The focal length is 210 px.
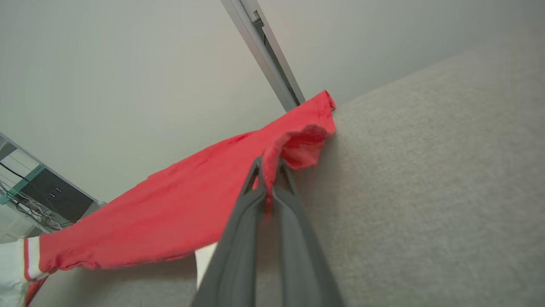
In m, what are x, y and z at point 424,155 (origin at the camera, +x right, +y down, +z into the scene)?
(0.115, 0.004, 0.152)

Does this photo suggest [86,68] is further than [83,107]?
No

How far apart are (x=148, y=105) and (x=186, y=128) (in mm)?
124

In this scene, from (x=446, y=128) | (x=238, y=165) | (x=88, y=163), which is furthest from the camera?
(x=88, y=163)

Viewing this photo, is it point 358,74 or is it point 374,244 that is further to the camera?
point 358,74

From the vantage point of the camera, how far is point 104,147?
2.395 ft

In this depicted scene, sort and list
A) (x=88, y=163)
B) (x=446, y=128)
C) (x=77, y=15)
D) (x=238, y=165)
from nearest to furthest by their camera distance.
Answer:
(x=446, y=128), (x=238, y=165), (x=77, y=15), (x=88, y=163)

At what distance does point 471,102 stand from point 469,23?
1.376ft

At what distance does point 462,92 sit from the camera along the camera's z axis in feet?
0.596

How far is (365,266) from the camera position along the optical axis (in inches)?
4.66

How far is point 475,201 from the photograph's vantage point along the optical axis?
11.4 cm

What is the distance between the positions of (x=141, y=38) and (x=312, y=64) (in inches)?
16.42

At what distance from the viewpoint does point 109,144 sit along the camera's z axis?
717mm

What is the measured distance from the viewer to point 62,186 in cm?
160.4

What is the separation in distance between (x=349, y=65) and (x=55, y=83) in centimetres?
83.1

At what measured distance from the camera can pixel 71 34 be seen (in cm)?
49.2

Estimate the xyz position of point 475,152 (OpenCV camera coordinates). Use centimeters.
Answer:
(13.9, 0.1, 13.4)

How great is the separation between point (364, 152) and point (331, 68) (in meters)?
0.382

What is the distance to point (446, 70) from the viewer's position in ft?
0.728

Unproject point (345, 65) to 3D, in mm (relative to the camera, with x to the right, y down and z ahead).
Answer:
(181, -206, 496)

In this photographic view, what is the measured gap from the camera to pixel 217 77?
1.767 feet

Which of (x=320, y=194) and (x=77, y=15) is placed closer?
(x=320, y=194)

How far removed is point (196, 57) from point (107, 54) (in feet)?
0.776
